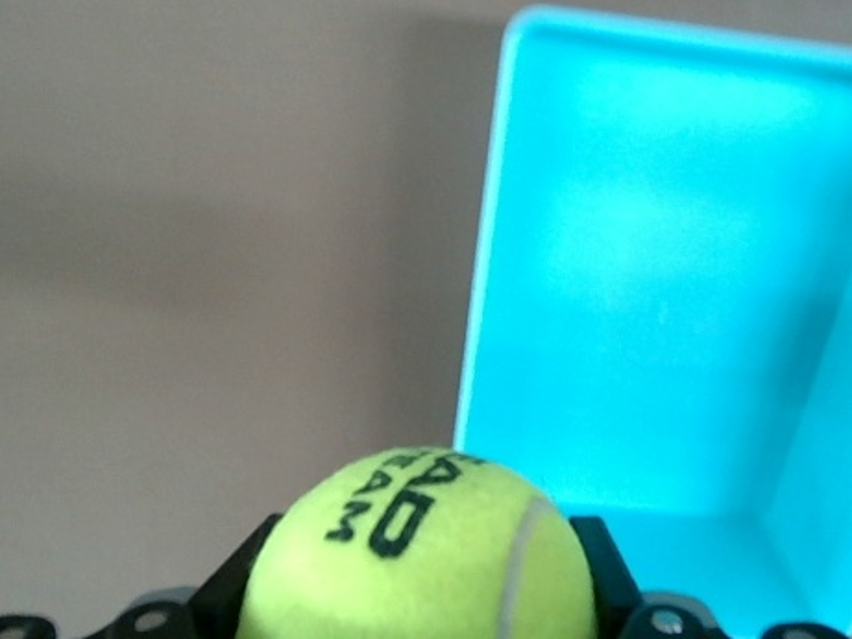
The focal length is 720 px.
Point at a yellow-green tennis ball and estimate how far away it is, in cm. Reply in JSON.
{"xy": [418, 597], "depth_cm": 10.5}
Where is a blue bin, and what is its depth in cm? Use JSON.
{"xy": [751, 239], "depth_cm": 41.6}
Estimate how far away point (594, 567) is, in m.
0.130
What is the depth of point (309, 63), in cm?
36.9
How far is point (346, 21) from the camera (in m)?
0.362
